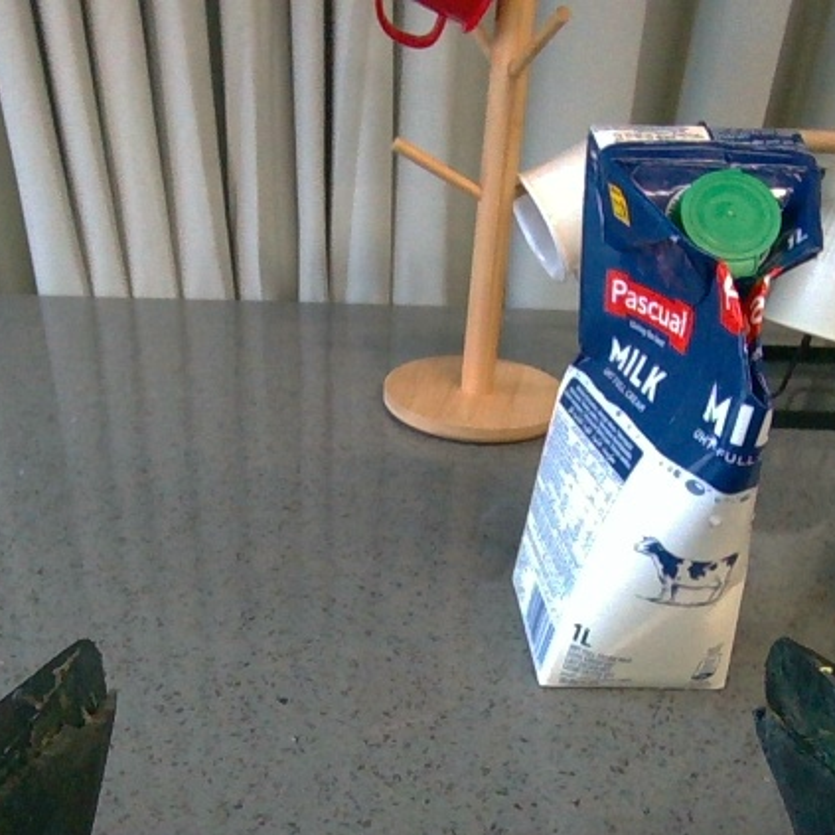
- the green cap at pixel <727, 212> depth along approach from the fingertips: 16.3cm
- the wooden mug tree at pixel <472, 395> distance from lens: 52.7cm
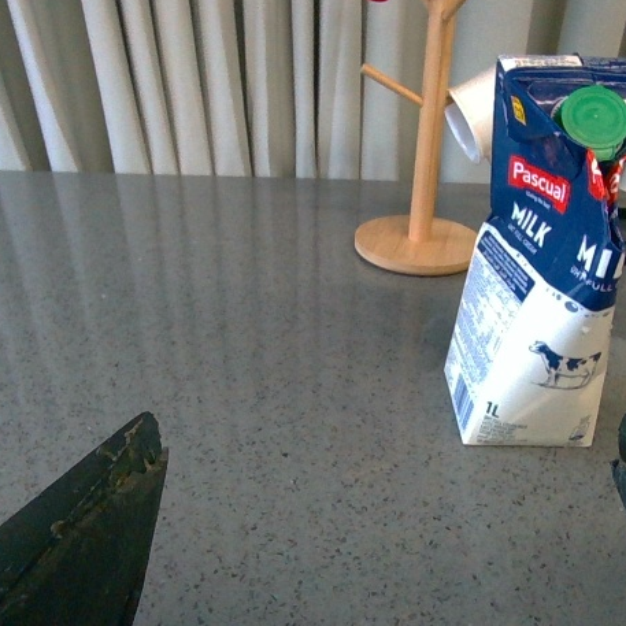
- the wooden mug tree at pixel <418, 243> depth along approach from the fingertips: 40.8cm
- the carton at pixel <528, 358> distance from lens: 26.4cm
